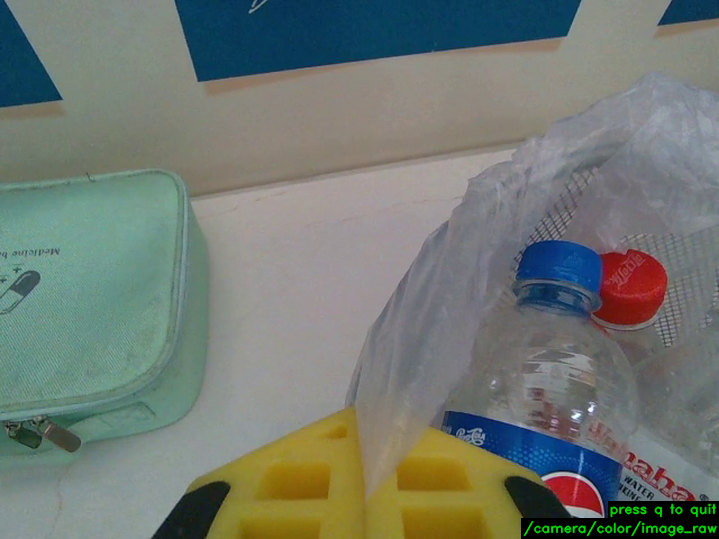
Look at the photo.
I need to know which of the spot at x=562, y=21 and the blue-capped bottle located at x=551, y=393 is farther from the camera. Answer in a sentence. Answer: The farther one is the spot at x=562, y=21.
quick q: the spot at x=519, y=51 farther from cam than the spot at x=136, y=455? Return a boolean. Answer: true
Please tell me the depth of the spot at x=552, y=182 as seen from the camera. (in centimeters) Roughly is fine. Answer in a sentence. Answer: The spot at x=552, y=182 sits about 14 cm away.
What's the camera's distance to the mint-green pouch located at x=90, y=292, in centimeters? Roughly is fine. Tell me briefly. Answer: Approximately 34 cm.
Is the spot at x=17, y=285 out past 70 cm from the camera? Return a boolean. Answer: false
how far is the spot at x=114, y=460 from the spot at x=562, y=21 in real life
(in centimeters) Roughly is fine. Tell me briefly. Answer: Just about 62 cm.
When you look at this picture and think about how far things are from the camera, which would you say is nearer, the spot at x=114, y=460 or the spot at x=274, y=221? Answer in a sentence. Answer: The nearer one is the spot at x=114, y=460.
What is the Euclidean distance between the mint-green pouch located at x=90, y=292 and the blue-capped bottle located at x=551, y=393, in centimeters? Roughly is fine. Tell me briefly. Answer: 33 cm
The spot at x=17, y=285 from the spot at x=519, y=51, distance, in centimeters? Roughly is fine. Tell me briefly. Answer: About 55 cm, straight-line.
